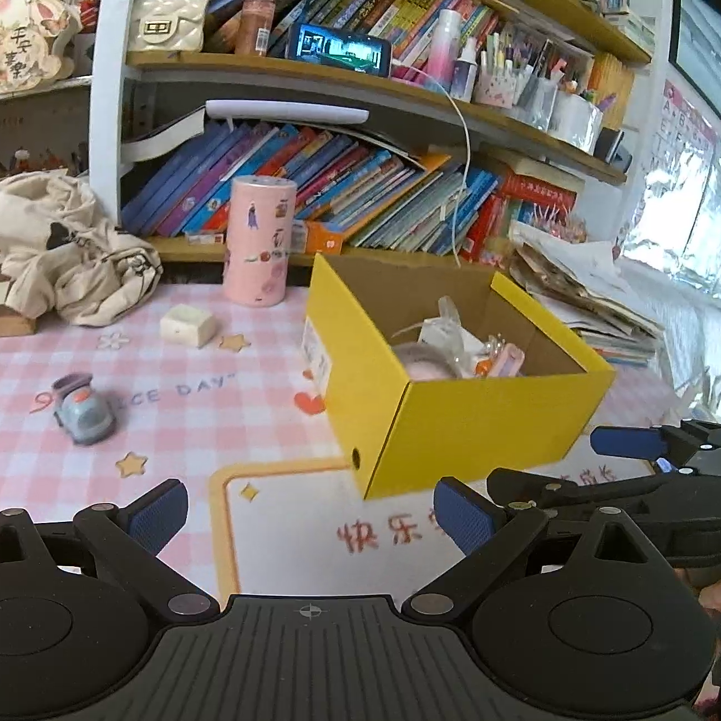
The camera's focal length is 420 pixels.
Operator: I need the small grey toy car at the yellow cardboard box seen at (478, 422). Do I move it left or right in the picture?
Robot: Right
Operator: For a robot that picked up the yellow cardboard box seen at (478, 422), which way would it carry it to reach the cream block seen at (188, 326), left or right in the frame?
Robot: Left
Operator: I need the yellow cardboard box seen at (478, 422) at the pink sticker-covered canister. Do I move it left or right in the picture?
Robot: Left
Operator: With respect to the picture, does the small grey toy car head down or up to reach the pink sticker-covered canister?
Robot: Up
Operator: If the robot picked up the yellow cardboard box seen at (478, 422) and carried it to the pink sticker-covered canister, would that object end up farther from the camera or closer to it than where it started?
Robot: Farther
Operator: Horizontally in the photo, is the path from the yellow cardboard box seen at (478, 422) to the cream bag seen at (62, 250) to the right or to the left?
Robot: Left
Operator: Suppose the fingers open to 27 mm. Is the cream block seen at (188, 326) too wide to slip between them?
Robot: Yes
